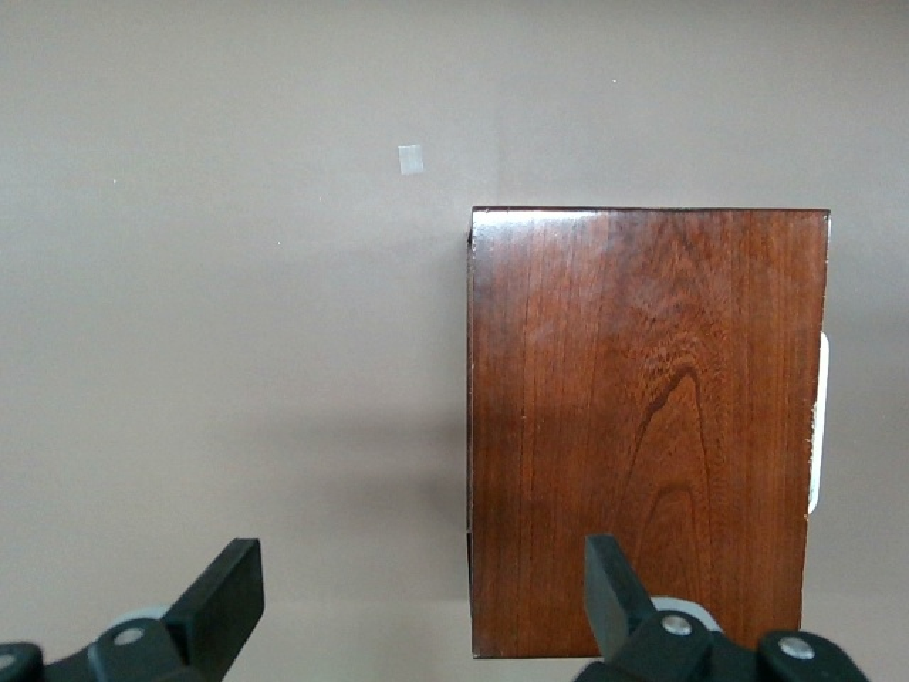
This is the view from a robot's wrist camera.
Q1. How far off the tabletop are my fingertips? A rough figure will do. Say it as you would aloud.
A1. forty-four centimetres

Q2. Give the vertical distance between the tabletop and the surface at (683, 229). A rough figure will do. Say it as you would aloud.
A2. twenty-one centimetres

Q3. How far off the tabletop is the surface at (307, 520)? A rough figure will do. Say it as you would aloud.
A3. zero centimetres

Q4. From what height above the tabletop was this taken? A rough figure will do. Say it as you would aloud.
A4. sixty centimetres

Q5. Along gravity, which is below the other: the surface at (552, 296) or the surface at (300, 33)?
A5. the surface at (300, 33)

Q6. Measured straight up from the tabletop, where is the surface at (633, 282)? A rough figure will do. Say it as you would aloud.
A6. twenty-one centimetres

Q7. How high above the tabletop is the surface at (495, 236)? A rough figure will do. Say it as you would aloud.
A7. twenty-one centimetres

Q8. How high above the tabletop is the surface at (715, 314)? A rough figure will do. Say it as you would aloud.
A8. twenty-one centimetres

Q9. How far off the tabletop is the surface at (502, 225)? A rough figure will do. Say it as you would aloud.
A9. twenty-one centimetres

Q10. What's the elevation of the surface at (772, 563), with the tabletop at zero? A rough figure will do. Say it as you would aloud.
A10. twenty-one centimetres

